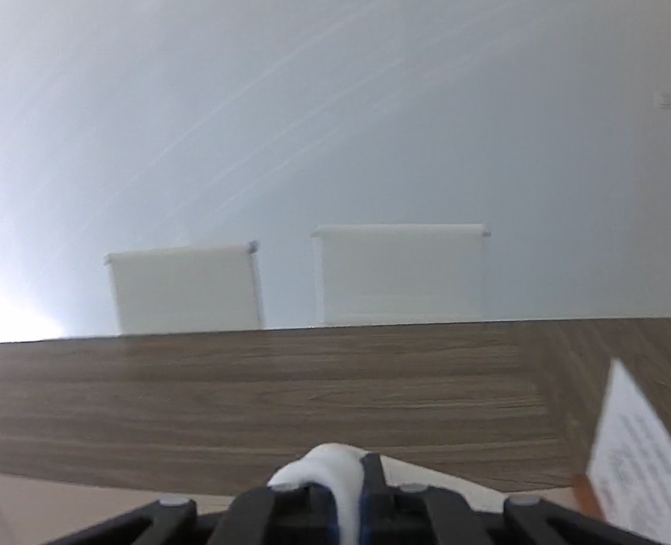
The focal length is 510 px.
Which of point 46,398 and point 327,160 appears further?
point 327,160

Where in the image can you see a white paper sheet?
(650,463)

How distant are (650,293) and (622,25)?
126.9 centimetres

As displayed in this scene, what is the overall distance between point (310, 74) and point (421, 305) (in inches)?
51.11

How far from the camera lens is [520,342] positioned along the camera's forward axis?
3.550 feet

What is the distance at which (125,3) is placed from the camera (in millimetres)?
1949

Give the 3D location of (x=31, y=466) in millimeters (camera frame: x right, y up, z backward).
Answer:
(-579, -341, -798)

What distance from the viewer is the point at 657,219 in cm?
204.4

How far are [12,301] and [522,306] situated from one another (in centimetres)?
268.3

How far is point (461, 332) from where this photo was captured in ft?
3.757

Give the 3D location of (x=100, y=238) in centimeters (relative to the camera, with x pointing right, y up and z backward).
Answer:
(-113.7, 19.3, -232.9)

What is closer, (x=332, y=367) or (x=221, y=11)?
(x=332, y=367)

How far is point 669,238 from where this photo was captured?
6.766 ft

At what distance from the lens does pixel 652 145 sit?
76.43 inches

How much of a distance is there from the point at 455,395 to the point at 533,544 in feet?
2.916

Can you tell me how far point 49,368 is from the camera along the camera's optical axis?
46.15 inches

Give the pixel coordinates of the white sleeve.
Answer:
(336, 482)

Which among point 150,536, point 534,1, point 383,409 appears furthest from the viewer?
point 534,1

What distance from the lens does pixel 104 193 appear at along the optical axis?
7.384ft
